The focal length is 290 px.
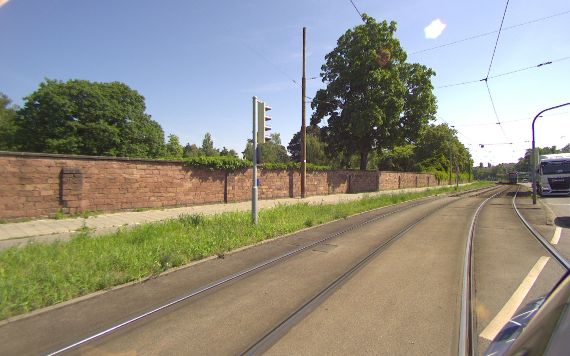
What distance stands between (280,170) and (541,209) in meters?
12.9

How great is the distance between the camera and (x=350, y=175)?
2558cm

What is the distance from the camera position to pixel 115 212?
11004mm

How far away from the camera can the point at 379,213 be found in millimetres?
12384

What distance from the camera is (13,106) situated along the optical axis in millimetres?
45224

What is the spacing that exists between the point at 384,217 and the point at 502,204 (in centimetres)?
965

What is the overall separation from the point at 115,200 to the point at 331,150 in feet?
75.2

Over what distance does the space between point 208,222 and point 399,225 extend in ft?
19.2

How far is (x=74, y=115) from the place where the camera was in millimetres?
44103

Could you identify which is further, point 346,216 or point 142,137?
point 142,137

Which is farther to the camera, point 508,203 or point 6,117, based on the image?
point 6,117

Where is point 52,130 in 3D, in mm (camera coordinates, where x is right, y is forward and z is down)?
(-32198, 41476, -5941)

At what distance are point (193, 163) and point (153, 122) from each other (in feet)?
144

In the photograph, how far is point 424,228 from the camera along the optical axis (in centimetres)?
850

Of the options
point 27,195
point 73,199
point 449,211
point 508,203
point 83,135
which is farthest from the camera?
point 83,135

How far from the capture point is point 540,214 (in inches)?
456

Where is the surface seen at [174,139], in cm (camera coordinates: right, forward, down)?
(-2907, 7997, -918)

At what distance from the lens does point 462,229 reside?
27.4ft

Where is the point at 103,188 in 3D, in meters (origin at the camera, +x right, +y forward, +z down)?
(-6.48, 10.76, 0.48)

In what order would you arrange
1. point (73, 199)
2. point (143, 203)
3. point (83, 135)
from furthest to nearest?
point (83, 135) → point (143, 203) → point (73, 199)

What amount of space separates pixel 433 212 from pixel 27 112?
53046 millimetres

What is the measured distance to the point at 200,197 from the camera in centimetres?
1390
